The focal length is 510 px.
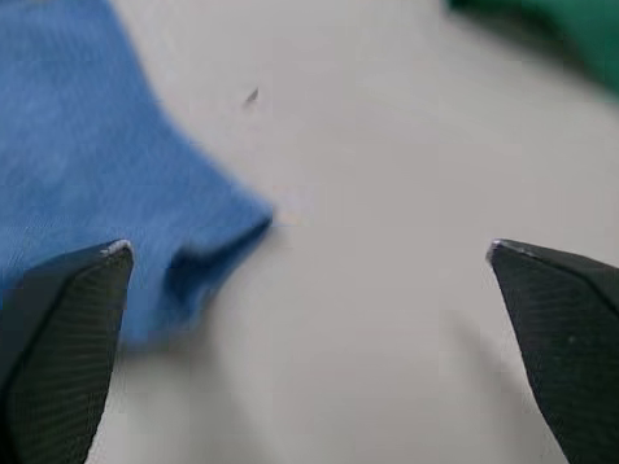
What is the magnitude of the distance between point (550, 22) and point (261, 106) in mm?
140

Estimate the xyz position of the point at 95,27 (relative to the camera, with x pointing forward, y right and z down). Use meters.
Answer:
(0.195, -0.087, -0.083)

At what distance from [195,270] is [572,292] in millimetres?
105

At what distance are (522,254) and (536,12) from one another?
0.183 meters

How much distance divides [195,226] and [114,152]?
42 millimetres

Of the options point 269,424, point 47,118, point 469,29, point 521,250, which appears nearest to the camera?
point 521,250

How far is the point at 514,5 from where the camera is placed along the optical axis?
0.225 meters

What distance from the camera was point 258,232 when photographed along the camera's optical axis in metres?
0.163

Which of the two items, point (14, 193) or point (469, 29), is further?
point (469, 29)

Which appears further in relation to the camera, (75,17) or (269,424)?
(75,17)

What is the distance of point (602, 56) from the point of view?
0.709 feet

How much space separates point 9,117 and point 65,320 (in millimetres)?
139

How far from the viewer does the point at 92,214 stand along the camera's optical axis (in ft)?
0.508

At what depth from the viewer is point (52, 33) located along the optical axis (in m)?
0.193

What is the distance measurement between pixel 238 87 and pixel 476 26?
4.50 inches

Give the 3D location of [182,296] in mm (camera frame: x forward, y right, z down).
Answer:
(146, -37, 19)

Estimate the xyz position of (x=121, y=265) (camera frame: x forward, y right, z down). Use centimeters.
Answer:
(9.4, -3.6, 0.6)

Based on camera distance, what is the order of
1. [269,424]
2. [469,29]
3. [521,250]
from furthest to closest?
[469,29] > [269,424] > [521,250]

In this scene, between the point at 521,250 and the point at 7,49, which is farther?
the point at 7,49

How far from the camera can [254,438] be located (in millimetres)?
131

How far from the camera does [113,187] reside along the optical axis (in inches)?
6.31

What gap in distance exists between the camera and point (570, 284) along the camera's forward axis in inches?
3.16

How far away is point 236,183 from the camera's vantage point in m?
0.165
